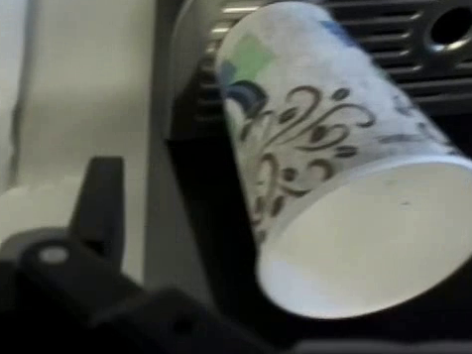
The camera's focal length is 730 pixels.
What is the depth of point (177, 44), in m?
0.328
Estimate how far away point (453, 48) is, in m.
0.368
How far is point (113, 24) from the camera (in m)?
0.358
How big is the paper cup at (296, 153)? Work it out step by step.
Physical size ≈ 12.5 cm
Edge pixels: (215, 74), (432, 288)
Size in the image = √((432 - 215)² + (288 - 74)²) = 305 px
